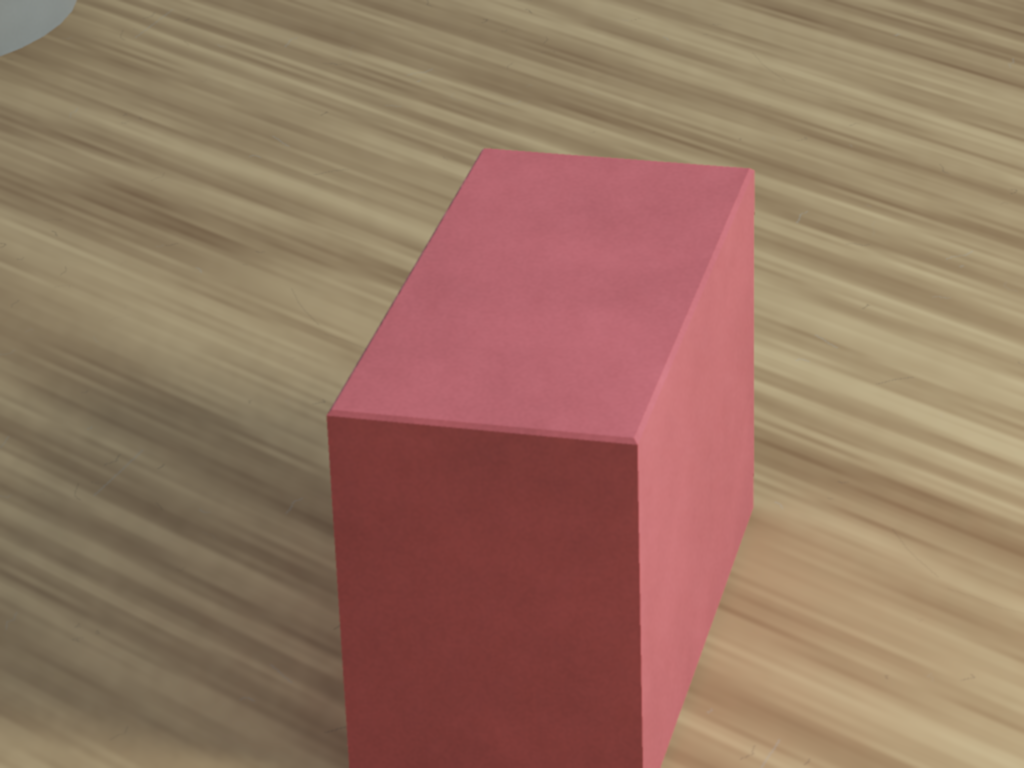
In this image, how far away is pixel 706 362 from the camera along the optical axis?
659 millimetres

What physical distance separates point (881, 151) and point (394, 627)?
0.29m

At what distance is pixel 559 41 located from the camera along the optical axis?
0.95 metres

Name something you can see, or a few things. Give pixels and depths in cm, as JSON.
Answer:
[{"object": "box", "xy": [547, 466], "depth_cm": 60.6}]

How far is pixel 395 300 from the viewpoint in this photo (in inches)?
25.50

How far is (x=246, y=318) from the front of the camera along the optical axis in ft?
2.67

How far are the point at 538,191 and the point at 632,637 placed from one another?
107 mm

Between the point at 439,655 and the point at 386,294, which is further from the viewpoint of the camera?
the point at 386,294

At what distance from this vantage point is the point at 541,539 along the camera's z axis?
0.61m

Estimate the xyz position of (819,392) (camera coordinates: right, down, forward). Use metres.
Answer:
(0.067, 0.002, 0.773)

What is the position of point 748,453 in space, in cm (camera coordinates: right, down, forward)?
(4.8, 1.4, 71.7)

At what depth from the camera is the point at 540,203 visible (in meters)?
0.68

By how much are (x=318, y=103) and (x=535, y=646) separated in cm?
31.9

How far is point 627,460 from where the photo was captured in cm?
60.2

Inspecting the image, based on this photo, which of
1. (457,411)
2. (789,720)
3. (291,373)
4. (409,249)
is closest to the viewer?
(457,411)

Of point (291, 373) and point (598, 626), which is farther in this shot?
point (291, 373)

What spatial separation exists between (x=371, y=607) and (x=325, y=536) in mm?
98

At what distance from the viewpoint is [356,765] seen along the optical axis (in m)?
0.65
